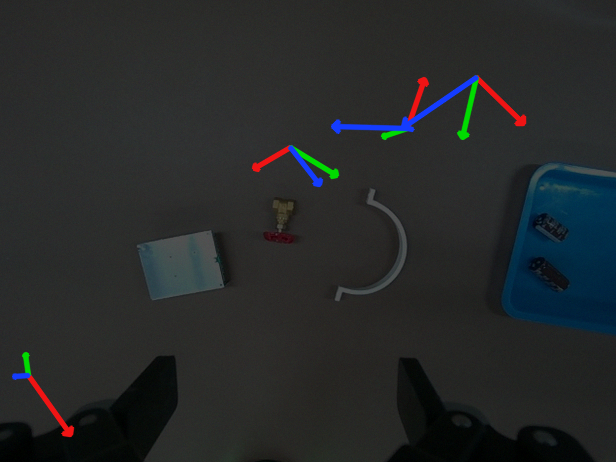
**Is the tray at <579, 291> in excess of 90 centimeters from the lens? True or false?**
false

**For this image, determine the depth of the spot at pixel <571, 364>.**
The spot at pixel <571, 364> sits about 66.2 centimeters away.

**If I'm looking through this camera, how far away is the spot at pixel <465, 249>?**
Somewhere near 64.1 centimeters.

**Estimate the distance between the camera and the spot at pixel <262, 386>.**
Approximately 68.7 centimeters.

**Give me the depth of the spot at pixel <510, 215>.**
The depth is 63.1 centimeters.

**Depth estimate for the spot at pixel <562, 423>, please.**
About 67.8 centimeters from the camera.

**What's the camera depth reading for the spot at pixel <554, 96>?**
Looks like 60.5 centimeters.

